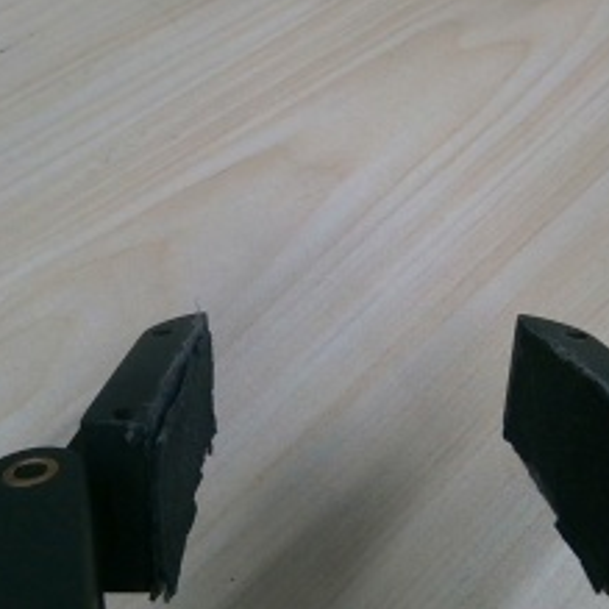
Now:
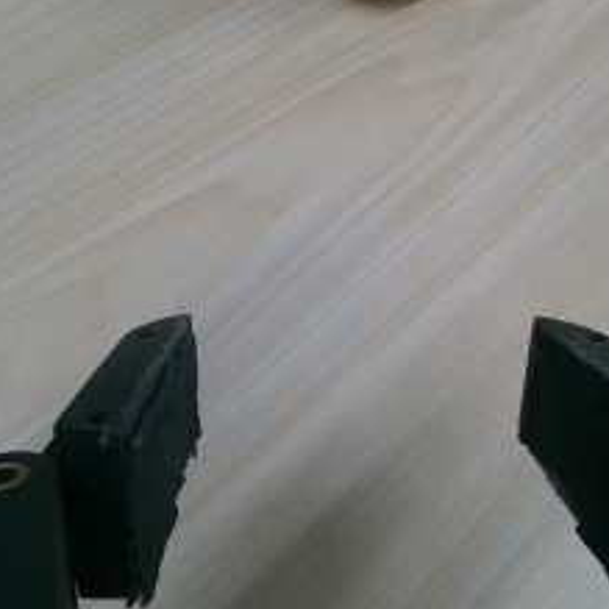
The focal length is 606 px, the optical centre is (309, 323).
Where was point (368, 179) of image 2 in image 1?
[433, 142]
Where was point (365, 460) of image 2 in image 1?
[441, 426]
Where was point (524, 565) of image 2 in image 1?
hidden
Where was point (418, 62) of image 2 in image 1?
[480, 24]
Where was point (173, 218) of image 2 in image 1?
[235, 180]
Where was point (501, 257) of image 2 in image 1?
[574, 222]
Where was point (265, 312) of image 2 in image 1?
[333, 276]
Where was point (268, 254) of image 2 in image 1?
[334, 217]
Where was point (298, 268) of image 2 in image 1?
[365, 231]
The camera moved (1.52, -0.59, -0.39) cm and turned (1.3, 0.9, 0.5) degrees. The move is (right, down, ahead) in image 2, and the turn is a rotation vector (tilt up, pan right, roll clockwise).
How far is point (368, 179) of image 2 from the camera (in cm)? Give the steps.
Same point in image 1: (433, 142)
Lens distortion: small
Corrected for the turn = (433, 142) rotated by (-1.3, -0.9, -0.5) degrees = (421, 156)
Shift in x = 421 - 368 = 53 px
Pixels from centre = 421 - 309 = 112 px
Depth = (focal length × move right - pixels from centre × move ahead) / shift = (606 × 1.52 - 112 × (-0.39)) / 53 = (921.12 - (-43.68)) / 53 = 964.8 / 53 = 18.2 cm
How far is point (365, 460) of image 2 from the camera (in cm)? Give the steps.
Same point in image 1: (441, 426)
Lens distortion: small
Corrected for the turn = (441, 426) rotated by (-1.3, -0.9, -0.5) degrees = (433, 439)
Shift in x = 433 - 365 = 68 px
Pixels from centre = 433 - 309 = 124 px
Depth = (focal length × move right - pixels from centre × move ahead) / shift = (606 × 1.52 - 124 × (-0.39)) / 68 = (921.12 - (-48.36)) / 68 = 969.48 / 68 = 14.3 cm
